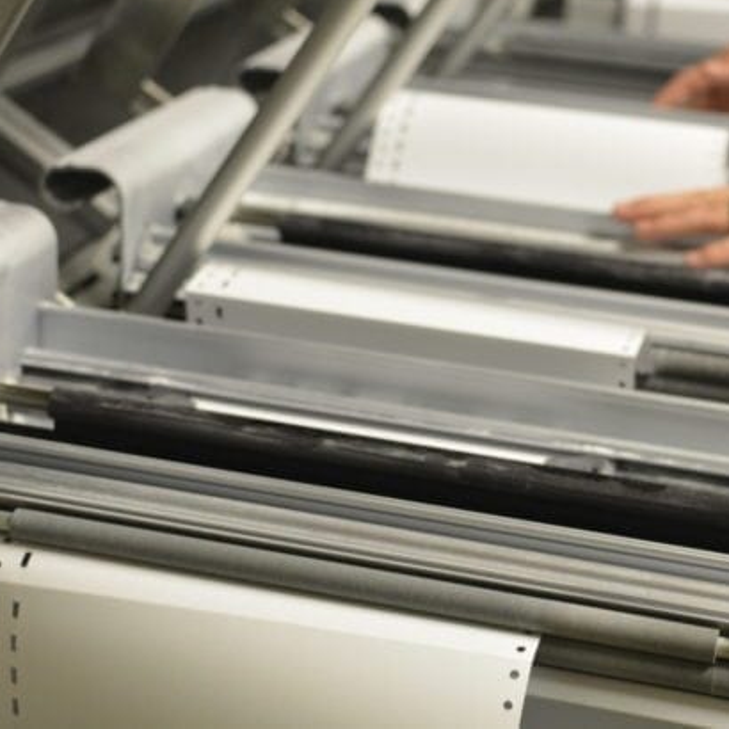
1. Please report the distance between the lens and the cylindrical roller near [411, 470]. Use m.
It's roughly 1.22m from the lens.
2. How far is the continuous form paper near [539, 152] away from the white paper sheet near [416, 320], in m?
It's about 0.29m.
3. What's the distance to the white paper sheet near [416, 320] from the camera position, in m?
It's roughly 1.39m from the lens.
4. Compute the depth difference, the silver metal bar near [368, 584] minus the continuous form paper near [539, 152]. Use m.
-0.51m.
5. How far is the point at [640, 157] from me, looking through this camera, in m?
1.64m or so.
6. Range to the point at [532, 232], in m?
I'd say 1.57m.
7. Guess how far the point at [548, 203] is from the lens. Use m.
Looks like 1.64m.
